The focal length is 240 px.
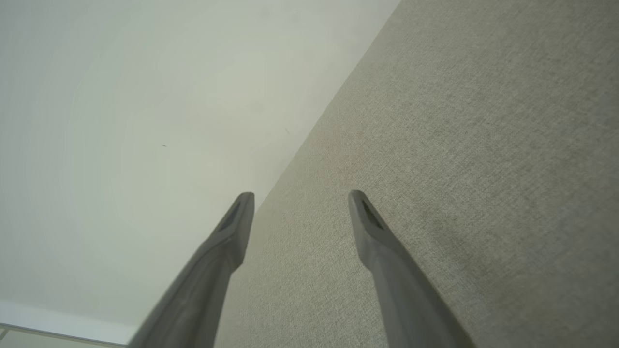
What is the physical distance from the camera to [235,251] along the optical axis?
0.295 feet

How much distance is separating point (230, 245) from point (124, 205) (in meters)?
0.812

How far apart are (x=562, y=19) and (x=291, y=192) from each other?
12.68 inches

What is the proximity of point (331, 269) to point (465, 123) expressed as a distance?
15.9 centimetres

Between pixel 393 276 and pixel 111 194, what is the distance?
0.858 metres

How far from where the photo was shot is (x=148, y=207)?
708 mm

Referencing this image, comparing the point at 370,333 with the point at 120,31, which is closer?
the point at 370,333

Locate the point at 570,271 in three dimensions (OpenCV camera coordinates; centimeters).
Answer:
(11.4, 3.4, 9.8)

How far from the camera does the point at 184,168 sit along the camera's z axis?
65.1 cm

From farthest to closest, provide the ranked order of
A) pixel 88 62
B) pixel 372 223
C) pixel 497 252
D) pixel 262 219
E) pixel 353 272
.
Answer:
pixel 88 62 > pixel 262 219 > pixel 353 272 > pixel 497 252 > pixel 372 223

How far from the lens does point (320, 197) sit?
0.932 ft

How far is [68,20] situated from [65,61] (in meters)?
0.087

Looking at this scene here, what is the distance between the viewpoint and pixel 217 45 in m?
0.502

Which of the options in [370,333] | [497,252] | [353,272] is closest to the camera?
[497,252]

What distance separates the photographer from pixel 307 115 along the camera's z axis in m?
0.602

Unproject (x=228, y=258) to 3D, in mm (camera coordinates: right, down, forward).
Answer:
(-30, 24, 87)

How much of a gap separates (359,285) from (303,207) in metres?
0.146

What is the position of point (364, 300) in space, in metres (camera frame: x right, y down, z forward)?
(0.041, 0.082, 0.179)

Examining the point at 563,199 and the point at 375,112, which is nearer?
the point at 563,199

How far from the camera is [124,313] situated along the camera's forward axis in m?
0.985

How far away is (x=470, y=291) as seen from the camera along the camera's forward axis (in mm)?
127

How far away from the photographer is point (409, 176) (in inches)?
7.32

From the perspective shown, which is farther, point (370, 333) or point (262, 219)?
point (262, 219)
